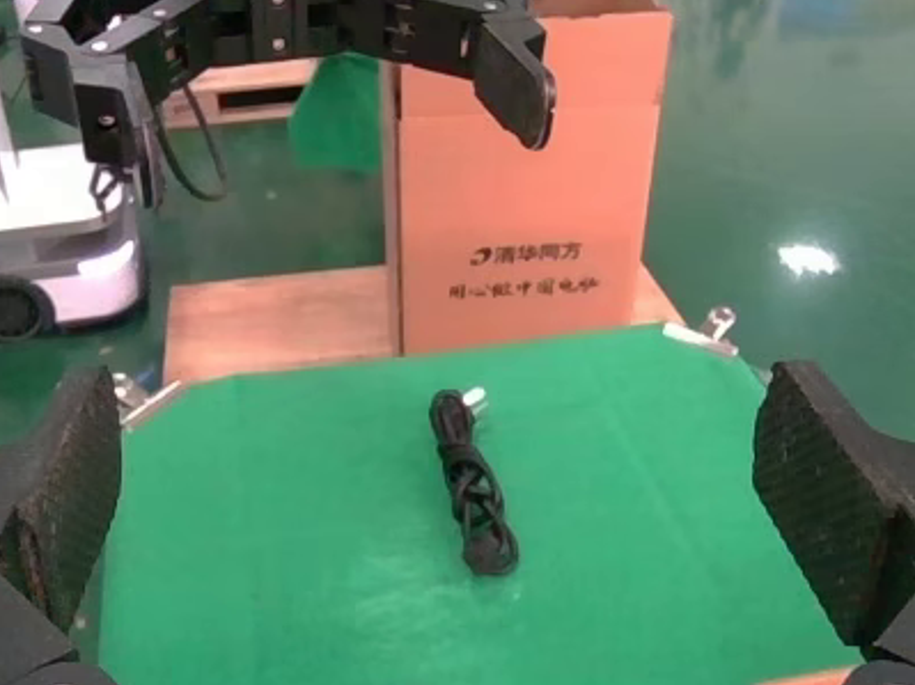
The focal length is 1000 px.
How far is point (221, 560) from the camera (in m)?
0.78
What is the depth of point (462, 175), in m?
1.65
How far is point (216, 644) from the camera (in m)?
0.71
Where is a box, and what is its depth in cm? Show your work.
Location: (512, 218)
Edges: (388, 161), (654, 153)
Size in the image = sqrt((654 - 388)^2 + (161 - 153)^2) = 266 px
True size: about 44.3 cm
Depth = focal length * true size / size in the image = 1000 * 44.3 / 266 = 166.5 cm
